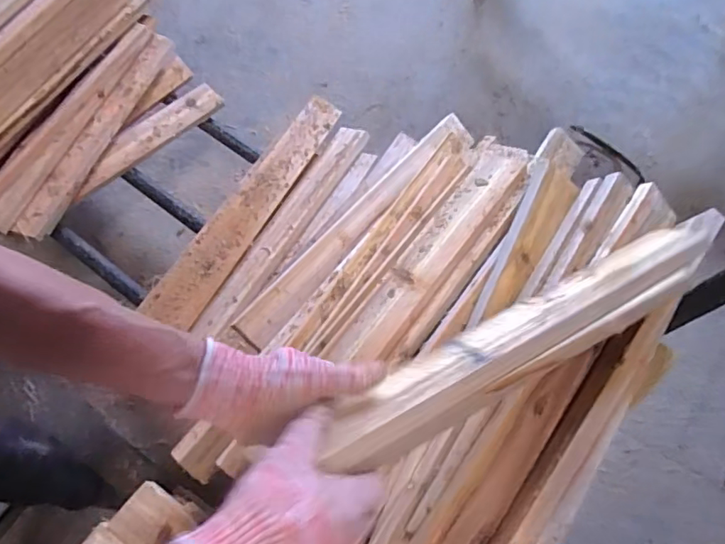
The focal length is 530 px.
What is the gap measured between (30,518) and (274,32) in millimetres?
1315

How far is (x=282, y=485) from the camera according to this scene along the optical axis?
13.87 inches

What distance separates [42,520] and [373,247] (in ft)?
2.746

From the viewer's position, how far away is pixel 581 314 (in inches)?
19.68

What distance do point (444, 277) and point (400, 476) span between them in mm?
231

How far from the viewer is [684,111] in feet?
4.925

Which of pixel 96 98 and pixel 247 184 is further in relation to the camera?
pixel 96 98

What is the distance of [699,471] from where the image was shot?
1.081 metres

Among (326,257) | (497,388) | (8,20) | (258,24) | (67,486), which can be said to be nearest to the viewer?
(497,388)

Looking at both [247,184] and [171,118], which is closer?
[247,184]

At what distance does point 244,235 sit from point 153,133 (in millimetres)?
386

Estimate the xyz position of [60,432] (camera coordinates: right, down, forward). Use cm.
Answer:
(-52.8, 28.1, 93.4)

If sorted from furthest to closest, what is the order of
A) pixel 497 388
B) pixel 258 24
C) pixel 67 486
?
pixel 258 24, pixel 67 486, pixel 497 388

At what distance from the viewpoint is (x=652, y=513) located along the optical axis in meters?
1.029

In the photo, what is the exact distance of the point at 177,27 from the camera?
1.565 meters

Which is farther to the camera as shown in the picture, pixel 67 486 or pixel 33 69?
pixel 33 69

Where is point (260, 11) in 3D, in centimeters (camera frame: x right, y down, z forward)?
(-29.8, -75.9, 156.0)

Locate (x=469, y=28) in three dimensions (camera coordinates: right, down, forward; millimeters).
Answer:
(306, -696, 1525)

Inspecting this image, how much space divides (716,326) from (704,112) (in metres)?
0.705

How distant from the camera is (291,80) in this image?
1.422m

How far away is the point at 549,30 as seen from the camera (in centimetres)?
150.9

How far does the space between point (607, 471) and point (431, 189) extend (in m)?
0.719

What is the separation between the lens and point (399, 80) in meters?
1.417
